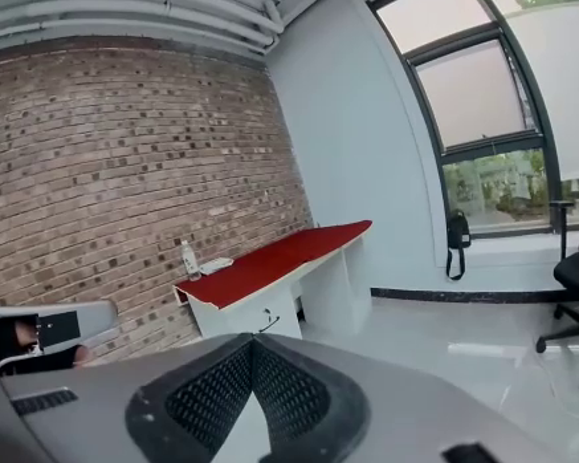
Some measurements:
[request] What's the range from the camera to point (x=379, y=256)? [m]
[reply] Depth: 1.676 m.
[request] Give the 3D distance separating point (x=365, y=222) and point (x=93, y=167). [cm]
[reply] ~172.5 cm
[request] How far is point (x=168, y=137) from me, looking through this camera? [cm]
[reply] The depth is 105.0 cm.
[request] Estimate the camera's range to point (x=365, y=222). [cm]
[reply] Point (x=365, y=222) sits about 142.3 cm away.
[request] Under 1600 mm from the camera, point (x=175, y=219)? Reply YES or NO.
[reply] YES
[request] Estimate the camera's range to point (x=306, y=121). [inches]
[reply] The camera is 68.9 in from point (x=306, y=121).
